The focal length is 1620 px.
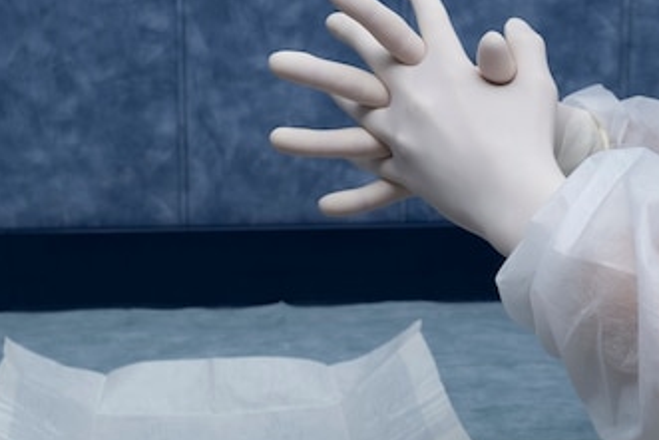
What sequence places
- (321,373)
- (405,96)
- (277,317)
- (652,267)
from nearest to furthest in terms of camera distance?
(652,267), (405,96), (321,373), (277,317)

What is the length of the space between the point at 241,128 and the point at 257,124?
0.02 metres

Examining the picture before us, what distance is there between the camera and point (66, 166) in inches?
76.5

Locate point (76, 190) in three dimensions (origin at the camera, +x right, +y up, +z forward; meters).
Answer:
(-0.30, 0.04, 1.95)

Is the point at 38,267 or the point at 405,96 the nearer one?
the point at 405,96

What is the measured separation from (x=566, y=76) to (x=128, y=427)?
793mm

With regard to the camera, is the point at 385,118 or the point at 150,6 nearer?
the point at 385,118

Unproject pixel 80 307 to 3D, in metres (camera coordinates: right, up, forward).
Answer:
(-0.29, -0.10, 1.92)

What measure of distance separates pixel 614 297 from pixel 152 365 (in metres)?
0.76

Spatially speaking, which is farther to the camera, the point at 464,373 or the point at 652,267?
the point at 464,373

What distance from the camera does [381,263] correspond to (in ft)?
6.38

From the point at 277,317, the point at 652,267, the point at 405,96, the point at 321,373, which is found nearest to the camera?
the point at 652,267

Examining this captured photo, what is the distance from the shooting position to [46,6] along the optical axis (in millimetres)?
1901

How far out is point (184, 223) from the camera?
6.48 ft

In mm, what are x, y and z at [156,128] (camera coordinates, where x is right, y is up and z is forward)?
(-206, 109, 1943)

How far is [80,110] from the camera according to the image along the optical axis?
193cm

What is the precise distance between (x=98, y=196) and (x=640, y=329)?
1.17m

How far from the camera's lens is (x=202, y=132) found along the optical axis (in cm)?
195

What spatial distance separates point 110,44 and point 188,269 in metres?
0.28

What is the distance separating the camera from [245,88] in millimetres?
1943

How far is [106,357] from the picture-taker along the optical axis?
1744mm

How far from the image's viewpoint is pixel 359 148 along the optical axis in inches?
44.7

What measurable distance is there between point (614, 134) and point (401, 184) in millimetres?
306
